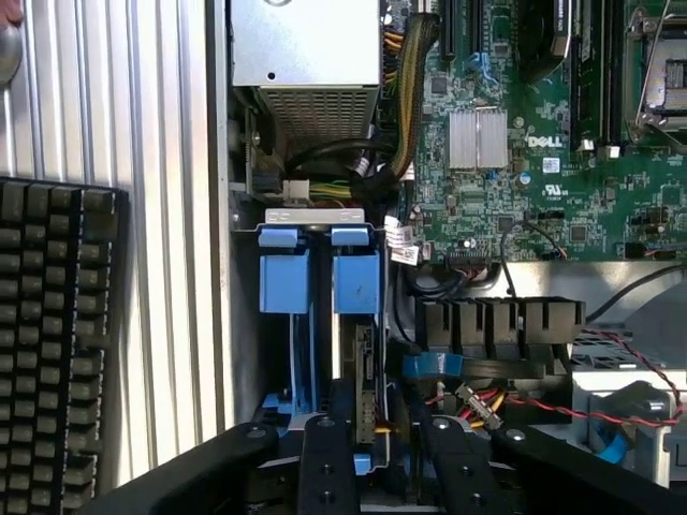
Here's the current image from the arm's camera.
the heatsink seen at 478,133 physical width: 0.044 m
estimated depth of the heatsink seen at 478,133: 0.316 m
